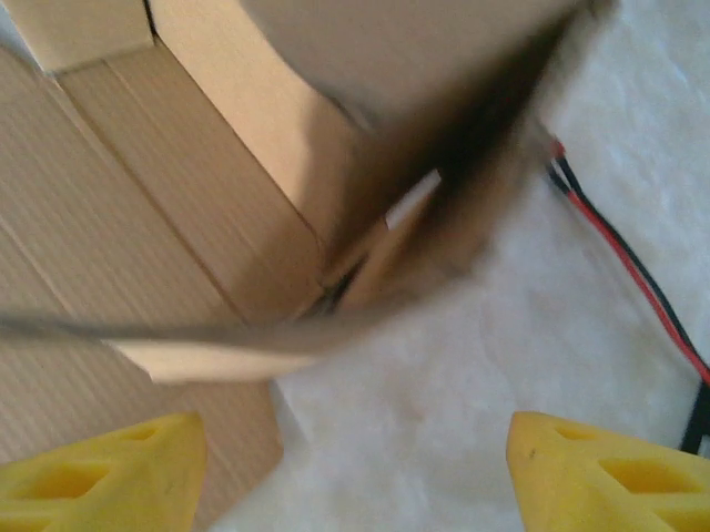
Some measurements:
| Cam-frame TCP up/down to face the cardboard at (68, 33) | up |
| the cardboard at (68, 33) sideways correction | 12 centimeters to the left |
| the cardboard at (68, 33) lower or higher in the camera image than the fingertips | higher |
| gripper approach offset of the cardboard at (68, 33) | 14 centimeters |
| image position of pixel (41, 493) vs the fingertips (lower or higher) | lower |
